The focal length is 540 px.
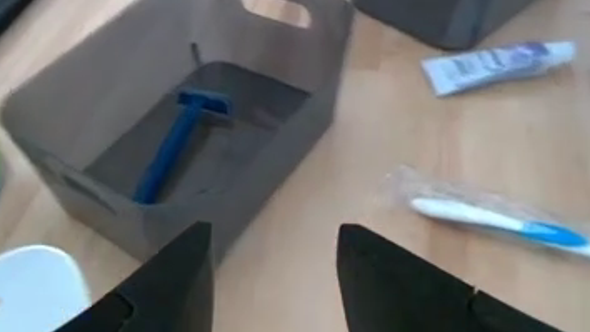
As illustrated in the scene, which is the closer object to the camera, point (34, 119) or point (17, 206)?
point (34, 119)

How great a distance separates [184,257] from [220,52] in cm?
35.8

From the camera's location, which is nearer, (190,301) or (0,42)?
(190,301)

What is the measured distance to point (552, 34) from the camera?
454 mm

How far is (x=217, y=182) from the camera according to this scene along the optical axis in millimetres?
351

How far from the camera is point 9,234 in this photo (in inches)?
12.76

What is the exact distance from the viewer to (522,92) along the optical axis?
16.09 inches

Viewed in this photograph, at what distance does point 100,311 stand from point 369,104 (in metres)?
0.348

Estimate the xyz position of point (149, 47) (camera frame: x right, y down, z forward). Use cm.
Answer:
(-10.4, -8.4, 37.3)

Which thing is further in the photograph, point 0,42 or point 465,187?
point 0,42

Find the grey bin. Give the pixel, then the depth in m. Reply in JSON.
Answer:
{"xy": [194, 39], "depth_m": 0.414}

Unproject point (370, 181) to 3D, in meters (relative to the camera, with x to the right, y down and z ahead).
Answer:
(0.047, 0.009, 0.354)

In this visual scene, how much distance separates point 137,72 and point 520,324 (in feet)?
1.127

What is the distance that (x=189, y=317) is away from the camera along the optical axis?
7.8 cm

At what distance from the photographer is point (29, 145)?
269 millimetres

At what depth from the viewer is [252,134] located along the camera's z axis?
38.1cm

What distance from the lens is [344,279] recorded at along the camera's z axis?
4.07 inches
